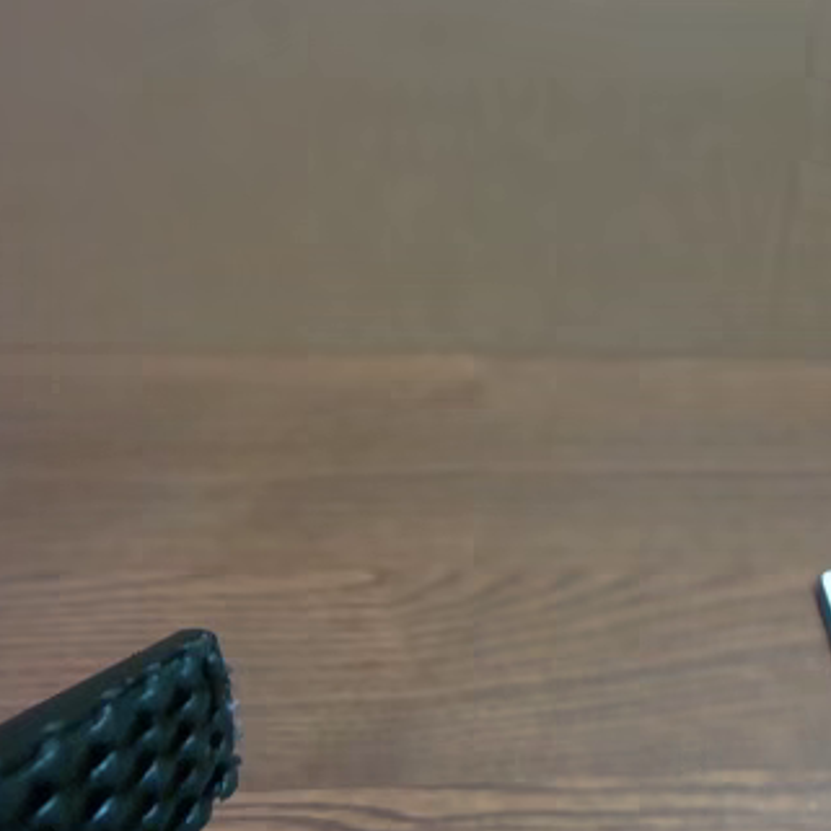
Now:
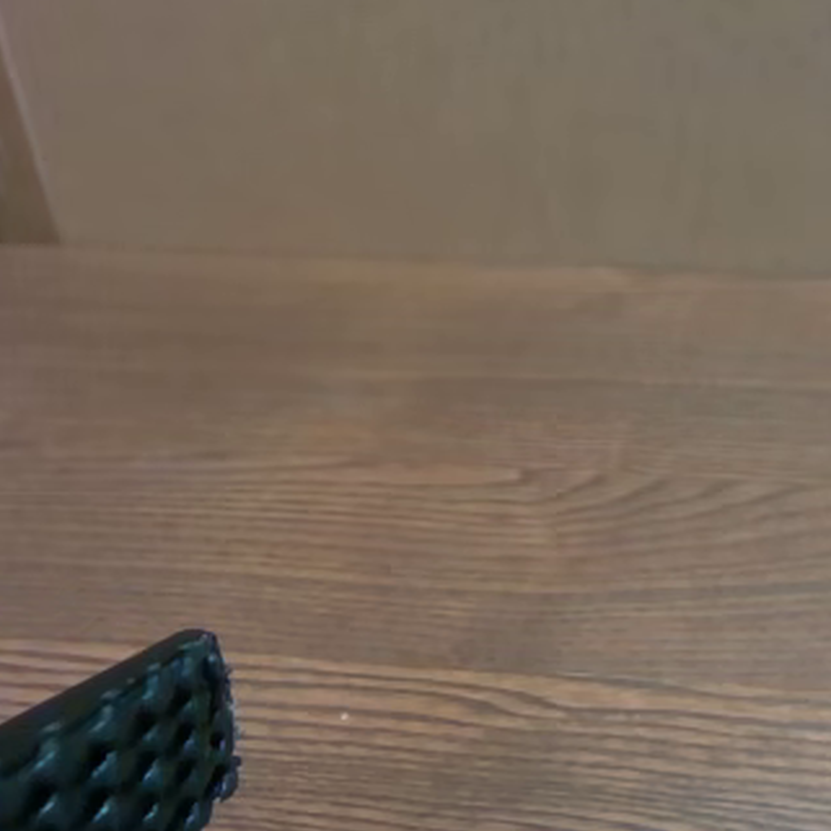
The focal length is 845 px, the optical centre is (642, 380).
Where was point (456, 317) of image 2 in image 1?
[310, 411]
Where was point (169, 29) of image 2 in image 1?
out of view
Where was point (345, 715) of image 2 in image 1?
out of view
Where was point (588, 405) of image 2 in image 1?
[444, 498]
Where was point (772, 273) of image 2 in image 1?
[626, 354]
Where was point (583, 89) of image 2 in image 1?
[434, 184]
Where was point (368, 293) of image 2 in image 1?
[216, 390]
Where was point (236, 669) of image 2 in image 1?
on the gripper
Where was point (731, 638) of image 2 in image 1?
[582, 730]
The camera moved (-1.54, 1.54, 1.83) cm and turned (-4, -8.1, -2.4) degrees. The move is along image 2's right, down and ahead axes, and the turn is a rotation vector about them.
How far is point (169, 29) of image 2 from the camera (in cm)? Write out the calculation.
In image 1: out of view, so can't triangulate
Depth ≈ 56.3 cm
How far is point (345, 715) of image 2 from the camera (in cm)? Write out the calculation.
In image 1: out of view, so can't triangulate
Depth ≈ 28.7 cm
